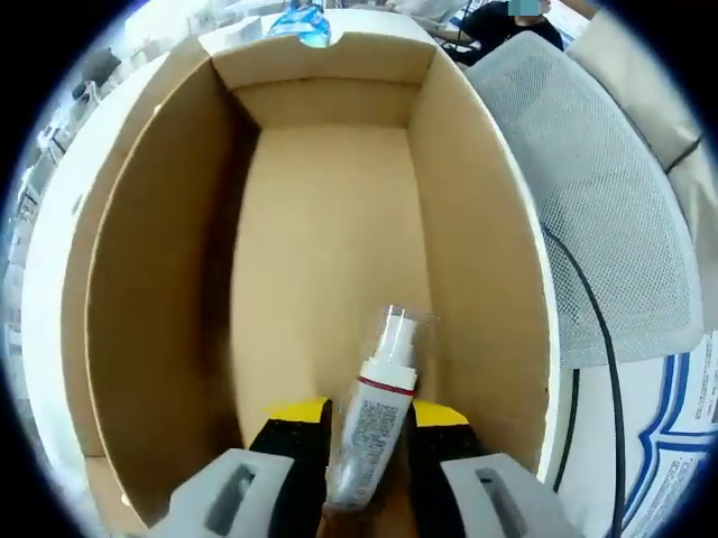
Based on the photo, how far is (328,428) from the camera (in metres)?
0.09

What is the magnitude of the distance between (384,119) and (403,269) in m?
0.13

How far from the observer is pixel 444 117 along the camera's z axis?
0.338ft

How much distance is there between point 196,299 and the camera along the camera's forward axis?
0.11 m

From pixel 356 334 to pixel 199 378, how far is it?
0.332 ft

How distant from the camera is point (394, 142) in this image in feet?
0.55

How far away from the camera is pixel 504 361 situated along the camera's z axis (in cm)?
7.5

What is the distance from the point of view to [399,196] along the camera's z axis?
15.8 cm

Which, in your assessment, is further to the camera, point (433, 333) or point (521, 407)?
point (433, 333)

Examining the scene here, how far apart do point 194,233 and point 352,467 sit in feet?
0.49

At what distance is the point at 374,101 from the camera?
14.0cm

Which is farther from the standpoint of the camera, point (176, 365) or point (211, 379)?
point (211, 379)

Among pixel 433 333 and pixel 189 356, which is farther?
pixel 433 333

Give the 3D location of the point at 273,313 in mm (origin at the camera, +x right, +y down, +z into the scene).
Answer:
(-57, 13, 130)

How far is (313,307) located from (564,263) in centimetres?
24.2

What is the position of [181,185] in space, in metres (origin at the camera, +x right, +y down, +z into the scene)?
(-0.103, -0.058, 0.088)

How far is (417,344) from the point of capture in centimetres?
13.9
